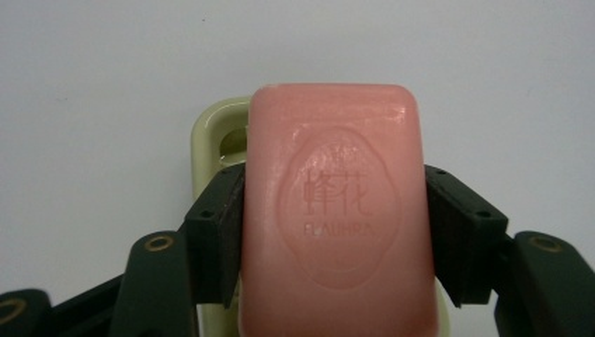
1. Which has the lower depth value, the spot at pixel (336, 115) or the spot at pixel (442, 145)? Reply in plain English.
Between the spot at pixel (336, 115) and the spot at pixel (442, 145), the one closer to the camera is the spot at pixel (336, 115).
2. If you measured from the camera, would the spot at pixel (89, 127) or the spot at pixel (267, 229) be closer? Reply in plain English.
In this photo, of the spot at pixel (89, 127) and the spot at pixel (267, 229), the one closer to the camera is the spot at pixel (267, 229).
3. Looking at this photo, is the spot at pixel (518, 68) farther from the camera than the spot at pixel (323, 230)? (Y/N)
Y.
